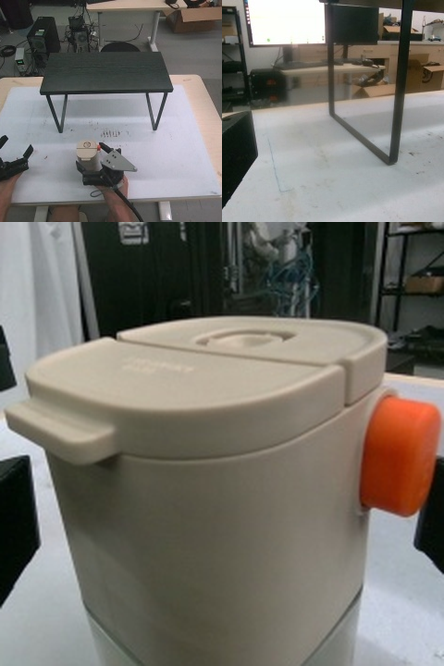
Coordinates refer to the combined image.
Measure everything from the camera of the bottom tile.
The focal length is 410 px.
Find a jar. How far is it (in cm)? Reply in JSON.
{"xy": [213, 505], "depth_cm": 5.6}
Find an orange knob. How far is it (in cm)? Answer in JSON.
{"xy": [399, 454], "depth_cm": 6.4}
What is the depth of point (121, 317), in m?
1.922
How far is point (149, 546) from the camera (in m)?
0.063
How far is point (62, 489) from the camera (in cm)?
6.5
